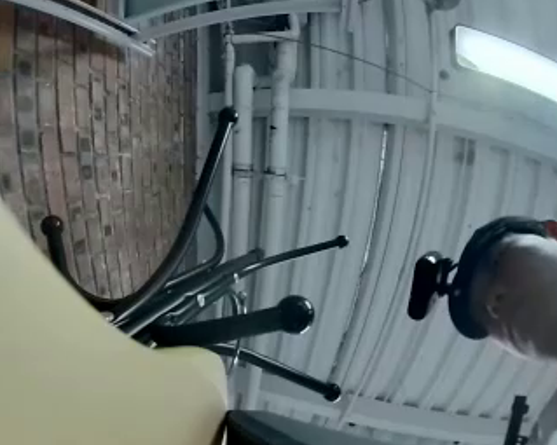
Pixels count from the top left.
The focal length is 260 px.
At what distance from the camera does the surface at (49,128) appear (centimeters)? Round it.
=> 49 cm
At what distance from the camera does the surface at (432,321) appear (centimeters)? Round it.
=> 167 cm
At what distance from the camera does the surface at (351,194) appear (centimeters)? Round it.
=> 165 cm
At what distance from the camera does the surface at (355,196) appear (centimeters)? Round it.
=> 165 cm
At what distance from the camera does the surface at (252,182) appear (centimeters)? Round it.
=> 134 cm
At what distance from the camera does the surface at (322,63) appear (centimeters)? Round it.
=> 155 cm
